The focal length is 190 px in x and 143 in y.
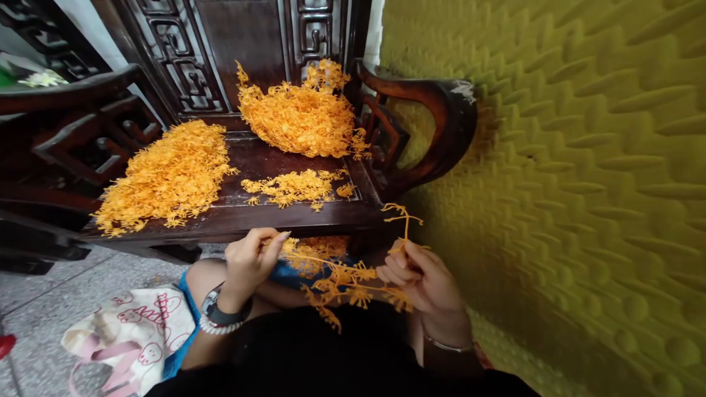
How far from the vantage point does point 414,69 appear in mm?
398

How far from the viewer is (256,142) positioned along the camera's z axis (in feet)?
1.835

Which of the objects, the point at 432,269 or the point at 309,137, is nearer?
the point at 432,269

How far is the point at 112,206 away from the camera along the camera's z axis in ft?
0.932

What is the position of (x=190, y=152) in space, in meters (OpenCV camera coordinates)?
(-0.385, -0.148, 0.393)

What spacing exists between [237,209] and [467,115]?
402 mm

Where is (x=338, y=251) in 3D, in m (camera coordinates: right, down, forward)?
(-0.045, 0.208, 0.572)

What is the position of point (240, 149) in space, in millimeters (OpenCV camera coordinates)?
(-336, -197, 525)

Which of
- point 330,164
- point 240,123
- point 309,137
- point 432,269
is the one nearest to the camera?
point 432,269

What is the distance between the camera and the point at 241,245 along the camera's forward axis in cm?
18.8

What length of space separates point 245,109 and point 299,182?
32.1 centimetres

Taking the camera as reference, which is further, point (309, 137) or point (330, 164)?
point (330, 164)

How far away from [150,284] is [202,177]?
52.9 cm

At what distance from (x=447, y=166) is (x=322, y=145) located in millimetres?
317

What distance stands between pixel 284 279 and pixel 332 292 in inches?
14.77

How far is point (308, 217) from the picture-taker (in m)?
0.384

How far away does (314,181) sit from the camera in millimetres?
414

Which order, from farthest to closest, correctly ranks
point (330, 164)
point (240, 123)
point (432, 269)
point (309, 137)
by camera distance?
1. point (240, 123)
2. point (330, 164)
3. point (309, 137)
4. point (432, 269)

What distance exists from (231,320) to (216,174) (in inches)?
14.96

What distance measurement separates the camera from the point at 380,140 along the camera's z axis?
0.436 m

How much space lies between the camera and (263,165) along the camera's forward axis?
0.479 meters

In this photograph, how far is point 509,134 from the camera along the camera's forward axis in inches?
9.48
